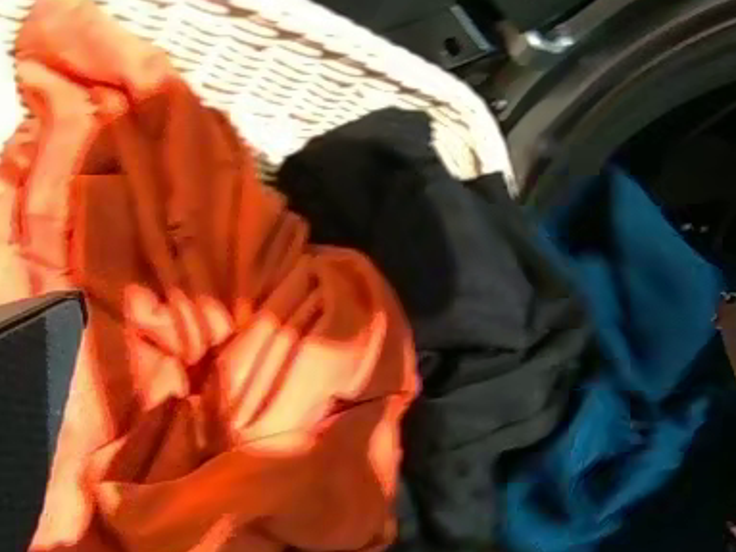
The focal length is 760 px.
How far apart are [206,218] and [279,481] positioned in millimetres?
88

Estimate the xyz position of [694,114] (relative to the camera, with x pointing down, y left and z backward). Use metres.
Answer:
(-0.073, -0.147, -0.346)

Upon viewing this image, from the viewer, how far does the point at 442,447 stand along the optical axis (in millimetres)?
287

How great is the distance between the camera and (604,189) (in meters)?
0.37

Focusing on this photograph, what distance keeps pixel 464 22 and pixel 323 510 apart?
0.783 feet

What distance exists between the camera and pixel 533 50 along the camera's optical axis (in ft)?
1.19

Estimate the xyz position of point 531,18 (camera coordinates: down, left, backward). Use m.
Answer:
(-0.118, -0.074, -0.344)

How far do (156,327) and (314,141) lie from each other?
111mm

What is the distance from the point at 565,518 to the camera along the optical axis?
1.018 feet

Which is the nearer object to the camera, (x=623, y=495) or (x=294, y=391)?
(x=294, y=391)

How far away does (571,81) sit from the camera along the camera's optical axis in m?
0.37

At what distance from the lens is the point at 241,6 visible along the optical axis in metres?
0.26

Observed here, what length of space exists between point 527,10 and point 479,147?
0.07 metres

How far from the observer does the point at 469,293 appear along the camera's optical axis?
0.29m

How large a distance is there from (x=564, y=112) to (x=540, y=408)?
0.15 m

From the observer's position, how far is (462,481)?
0.29 m

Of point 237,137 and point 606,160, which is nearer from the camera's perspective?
point 237,137

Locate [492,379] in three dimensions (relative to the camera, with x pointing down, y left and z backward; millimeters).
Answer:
(39, -47, -289)

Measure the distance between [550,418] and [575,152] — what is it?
140 mm

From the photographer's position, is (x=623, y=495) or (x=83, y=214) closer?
(x=83, y=214)

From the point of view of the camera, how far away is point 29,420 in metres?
0.09
